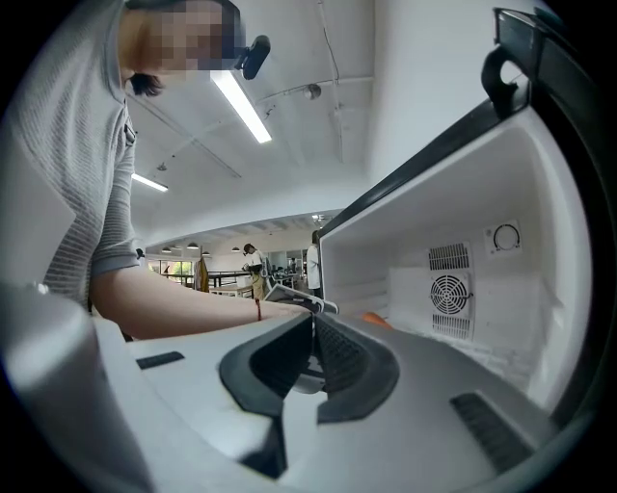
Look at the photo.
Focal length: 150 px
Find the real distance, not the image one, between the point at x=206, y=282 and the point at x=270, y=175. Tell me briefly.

~2.71 m

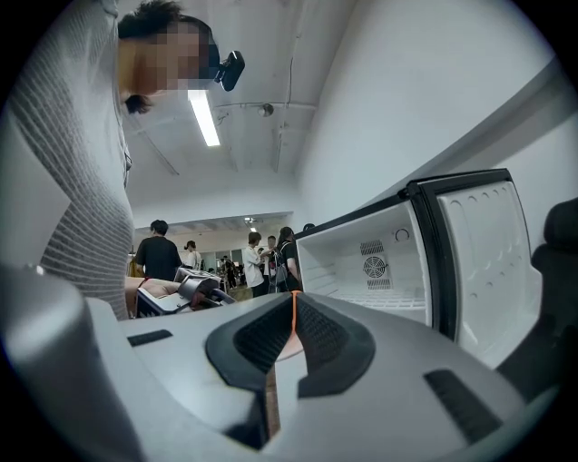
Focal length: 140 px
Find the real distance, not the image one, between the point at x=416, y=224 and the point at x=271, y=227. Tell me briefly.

~4.41 m

